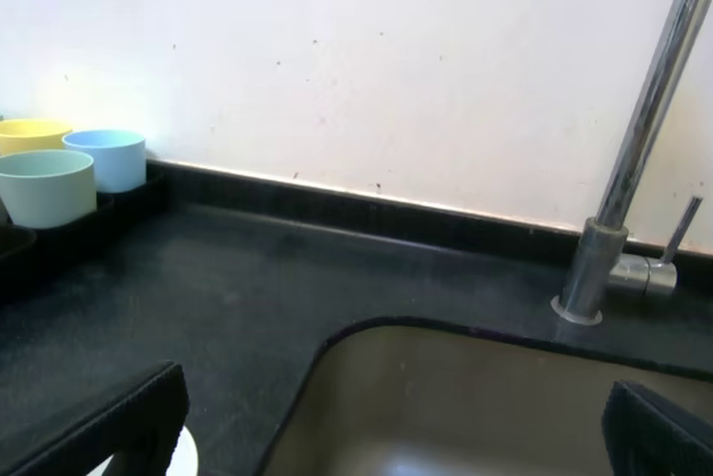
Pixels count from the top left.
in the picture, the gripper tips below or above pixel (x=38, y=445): Above.
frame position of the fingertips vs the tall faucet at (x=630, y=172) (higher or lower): Lower.
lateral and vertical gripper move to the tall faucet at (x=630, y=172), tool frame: 189 mm to the right, 42 mm down.
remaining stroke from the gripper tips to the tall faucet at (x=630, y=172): 275 mm.
